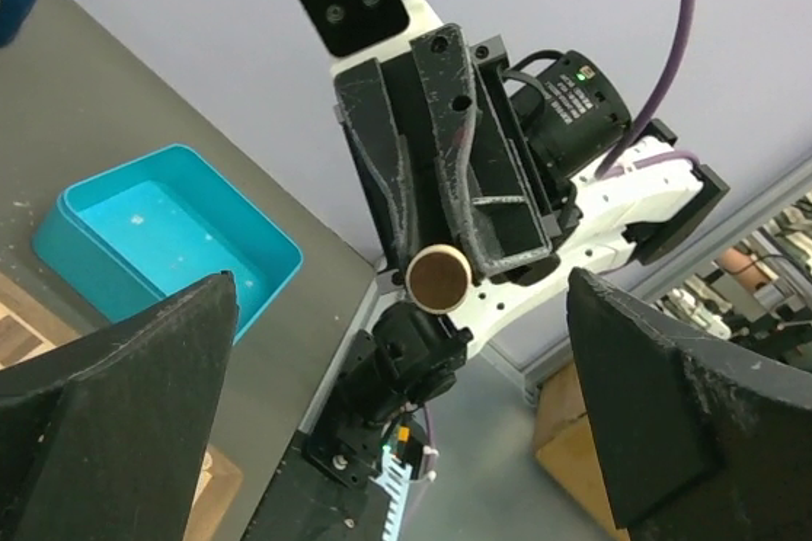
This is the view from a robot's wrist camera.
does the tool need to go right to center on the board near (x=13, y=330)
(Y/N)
N

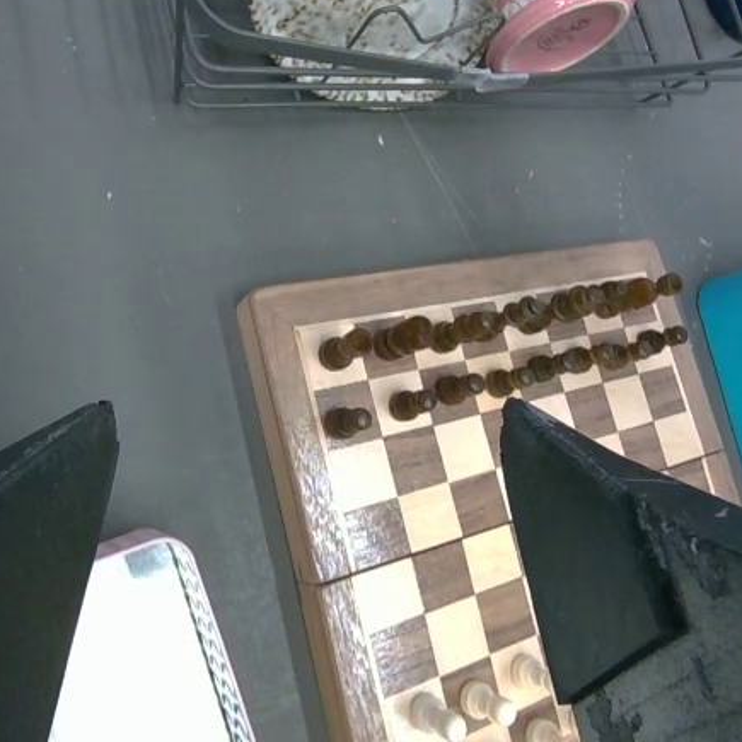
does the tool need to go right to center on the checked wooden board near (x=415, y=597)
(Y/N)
Y

